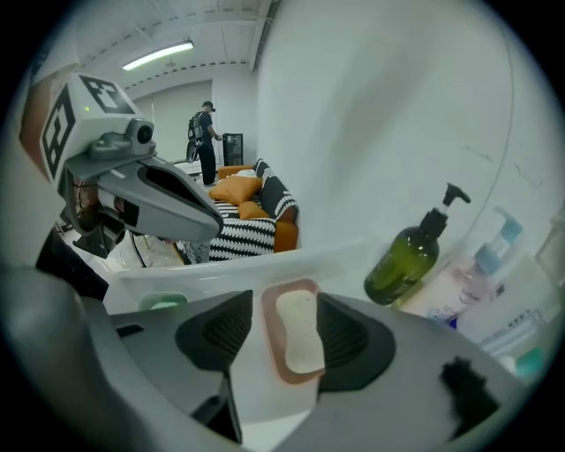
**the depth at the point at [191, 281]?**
159 mm

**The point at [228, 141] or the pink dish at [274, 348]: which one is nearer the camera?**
the pink dish at [274, 348]

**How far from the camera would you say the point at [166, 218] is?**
76 mm

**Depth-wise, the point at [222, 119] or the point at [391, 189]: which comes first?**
the point at [391, 189]

